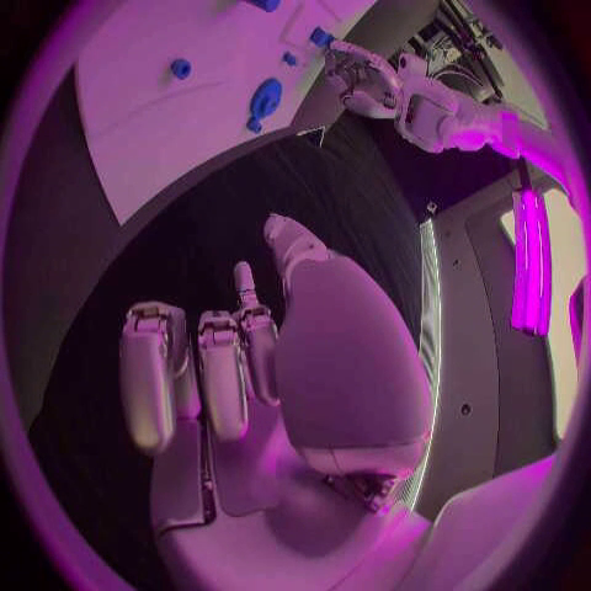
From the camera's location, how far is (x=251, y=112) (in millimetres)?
194

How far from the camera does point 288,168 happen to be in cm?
84.3

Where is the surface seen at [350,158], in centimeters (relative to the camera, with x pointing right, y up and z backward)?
(54.5, 101.4, -127.7)

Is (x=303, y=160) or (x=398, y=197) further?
(x=398, y=197)

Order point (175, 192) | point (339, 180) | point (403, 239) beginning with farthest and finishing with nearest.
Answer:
point (403, 239) → point (339, 180) → point (175, 192)

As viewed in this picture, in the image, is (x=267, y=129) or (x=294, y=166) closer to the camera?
(x=267, y=129)

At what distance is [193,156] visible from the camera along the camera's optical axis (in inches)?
7.04

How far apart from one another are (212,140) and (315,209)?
783 mm

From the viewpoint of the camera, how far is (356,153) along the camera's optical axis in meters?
1.379

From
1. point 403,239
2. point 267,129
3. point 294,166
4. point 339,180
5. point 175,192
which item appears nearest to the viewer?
point 175,192

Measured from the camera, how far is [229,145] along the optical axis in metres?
0.228

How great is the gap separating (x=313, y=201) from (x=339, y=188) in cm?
32.4

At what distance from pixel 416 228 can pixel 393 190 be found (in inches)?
27.30

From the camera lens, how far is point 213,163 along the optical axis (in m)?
0.232

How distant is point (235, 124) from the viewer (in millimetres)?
195

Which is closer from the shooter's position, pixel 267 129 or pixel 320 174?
pixel 267 129

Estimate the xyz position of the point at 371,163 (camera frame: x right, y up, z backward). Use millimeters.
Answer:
(906, 1201, -1527)

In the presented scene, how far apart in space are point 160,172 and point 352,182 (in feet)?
4.551

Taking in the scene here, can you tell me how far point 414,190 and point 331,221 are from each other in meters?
2.091

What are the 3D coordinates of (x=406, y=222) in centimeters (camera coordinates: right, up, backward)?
(150.1, 76.2, -176.8)

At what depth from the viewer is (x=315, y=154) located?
100.5 cm

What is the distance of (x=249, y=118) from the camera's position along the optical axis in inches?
8.13

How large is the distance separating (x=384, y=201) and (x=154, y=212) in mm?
1895
